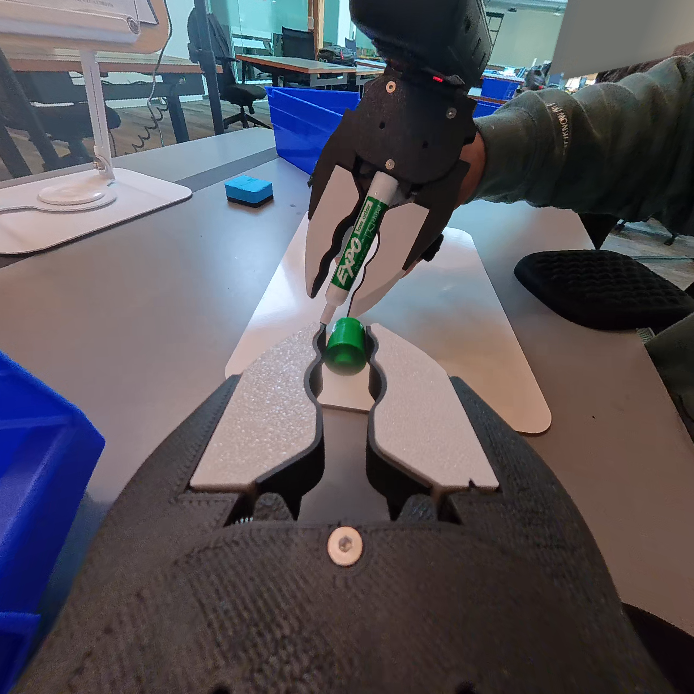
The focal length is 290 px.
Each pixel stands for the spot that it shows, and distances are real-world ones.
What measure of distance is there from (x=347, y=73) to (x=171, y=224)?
13.921 ft

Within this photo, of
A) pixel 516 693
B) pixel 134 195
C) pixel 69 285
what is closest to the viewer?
pixel 516 693

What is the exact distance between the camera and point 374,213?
19.8cm

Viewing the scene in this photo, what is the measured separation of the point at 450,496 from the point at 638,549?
6.86 inches

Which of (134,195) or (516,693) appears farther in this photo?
(134,195)

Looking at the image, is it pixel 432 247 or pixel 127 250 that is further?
pixel 127 250

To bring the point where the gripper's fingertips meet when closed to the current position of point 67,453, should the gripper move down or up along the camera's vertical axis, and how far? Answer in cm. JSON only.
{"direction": "down", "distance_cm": 5.0}

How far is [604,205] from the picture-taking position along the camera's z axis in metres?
0.275

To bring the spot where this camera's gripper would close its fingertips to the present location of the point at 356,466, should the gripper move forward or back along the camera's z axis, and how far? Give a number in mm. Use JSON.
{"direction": "forward", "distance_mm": 23}

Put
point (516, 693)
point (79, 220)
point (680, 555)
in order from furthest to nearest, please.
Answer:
point (79, 220) → point (680, 555) → point (516, 693)

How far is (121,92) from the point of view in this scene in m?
1.505

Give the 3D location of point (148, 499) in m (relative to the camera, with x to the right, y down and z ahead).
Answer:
(-0.041, 0.032, 0.060)

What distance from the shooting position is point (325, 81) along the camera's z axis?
9.586ft

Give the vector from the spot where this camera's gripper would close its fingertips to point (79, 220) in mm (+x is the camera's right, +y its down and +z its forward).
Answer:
(-292, -130, 173)

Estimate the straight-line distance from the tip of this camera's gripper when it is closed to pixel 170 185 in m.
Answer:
0.423

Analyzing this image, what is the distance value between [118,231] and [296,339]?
33.3cm

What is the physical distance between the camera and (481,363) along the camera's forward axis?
0.234 metres

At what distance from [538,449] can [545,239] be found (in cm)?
37.4

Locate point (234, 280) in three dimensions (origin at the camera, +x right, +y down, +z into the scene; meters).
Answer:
(-0.107, -0.064, 0.278)

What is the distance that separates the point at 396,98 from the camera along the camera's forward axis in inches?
6.95

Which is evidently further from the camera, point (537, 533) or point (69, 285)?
point (69, 285)

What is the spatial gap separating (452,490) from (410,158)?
19.0 centimetres

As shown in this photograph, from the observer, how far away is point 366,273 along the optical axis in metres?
0.207

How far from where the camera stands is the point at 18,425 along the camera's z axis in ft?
0.367

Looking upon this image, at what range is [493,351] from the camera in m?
0.246

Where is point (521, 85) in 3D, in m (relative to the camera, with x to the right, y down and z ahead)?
(1.237, -1.858, 2.066)

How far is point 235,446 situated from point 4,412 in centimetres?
10.7
